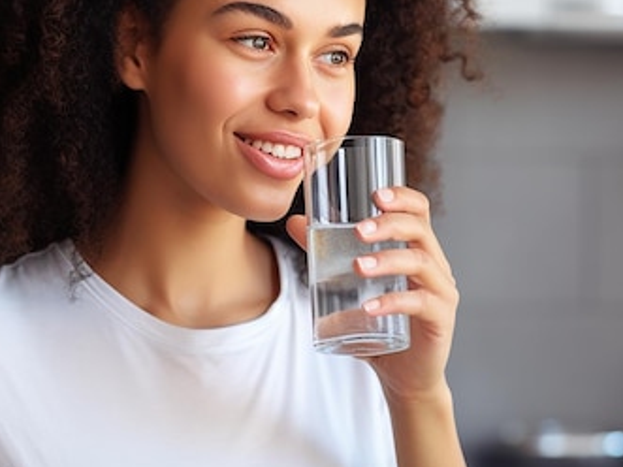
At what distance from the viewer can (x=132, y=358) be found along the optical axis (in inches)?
51.6

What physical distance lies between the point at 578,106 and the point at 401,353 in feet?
5.89

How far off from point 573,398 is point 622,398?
10 centimetres

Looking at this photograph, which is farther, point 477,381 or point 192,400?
point 477,381

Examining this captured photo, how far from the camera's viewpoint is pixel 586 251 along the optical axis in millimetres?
2983

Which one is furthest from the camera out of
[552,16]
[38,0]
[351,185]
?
[552,16]

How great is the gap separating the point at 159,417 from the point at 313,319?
0.20 metres

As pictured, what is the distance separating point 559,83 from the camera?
297 centimetres

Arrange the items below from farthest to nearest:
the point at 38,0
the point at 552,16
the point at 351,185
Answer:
the point at 552,16, the point at 38,0, the point at 351,185

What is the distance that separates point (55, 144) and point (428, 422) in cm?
41

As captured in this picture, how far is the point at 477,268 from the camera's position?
299 centimetres

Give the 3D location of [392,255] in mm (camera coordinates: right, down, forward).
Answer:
(61, 16, 1148)

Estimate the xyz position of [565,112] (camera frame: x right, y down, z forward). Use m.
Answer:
(0.50, -0.24, 2.97)

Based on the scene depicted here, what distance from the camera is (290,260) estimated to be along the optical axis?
1453 mm

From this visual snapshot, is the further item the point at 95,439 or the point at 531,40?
the point at 531,40

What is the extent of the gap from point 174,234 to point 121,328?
0.33ft

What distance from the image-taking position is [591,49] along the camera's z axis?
9.74ft

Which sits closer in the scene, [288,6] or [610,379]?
[288,6]

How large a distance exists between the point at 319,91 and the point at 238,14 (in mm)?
90

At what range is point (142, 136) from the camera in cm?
138

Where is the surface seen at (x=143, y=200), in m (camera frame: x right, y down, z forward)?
(-0.15, -0.03, 1.37)

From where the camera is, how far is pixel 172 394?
130 cm

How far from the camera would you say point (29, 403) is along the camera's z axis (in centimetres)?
126
